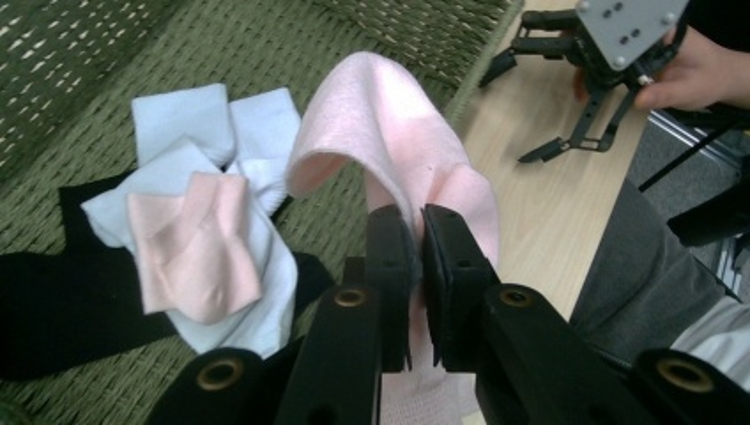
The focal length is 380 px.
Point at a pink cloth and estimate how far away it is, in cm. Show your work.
Pixel: (197, 268)
Edges: (187, 193), (204, 323)
Size in the image = sqrt((204 - 187)**2 + (323 - 193)**2) = 131 px
Actual size ~ 8.3 cm
Depth = focal length * actual size / size in the image = 380 * 8.3 / 131 = 24.1 cm
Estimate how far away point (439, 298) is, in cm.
8.0
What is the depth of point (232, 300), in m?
0.23
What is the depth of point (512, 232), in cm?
33.5
